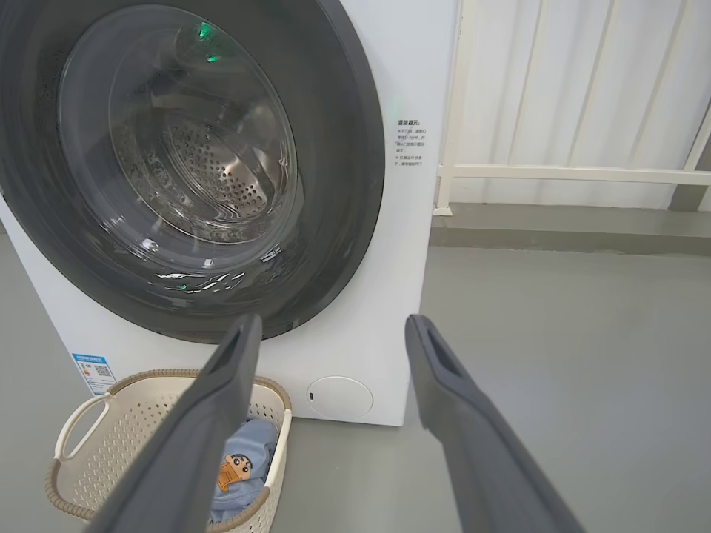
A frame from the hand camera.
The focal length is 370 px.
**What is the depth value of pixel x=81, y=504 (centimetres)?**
40.8 cm

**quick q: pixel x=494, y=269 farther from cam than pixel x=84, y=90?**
yes

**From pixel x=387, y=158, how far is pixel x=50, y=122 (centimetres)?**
38.1 cm

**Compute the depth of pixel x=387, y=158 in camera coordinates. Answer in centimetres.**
38.1 cm

